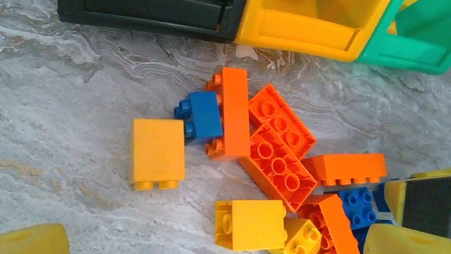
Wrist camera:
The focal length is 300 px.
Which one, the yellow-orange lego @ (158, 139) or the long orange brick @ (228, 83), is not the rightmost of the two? the yellow-orange lego
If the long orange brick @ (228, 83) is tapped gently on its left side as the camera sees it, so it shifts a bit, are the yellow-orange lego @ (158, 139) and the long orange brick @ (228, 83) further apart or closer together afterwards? further apart
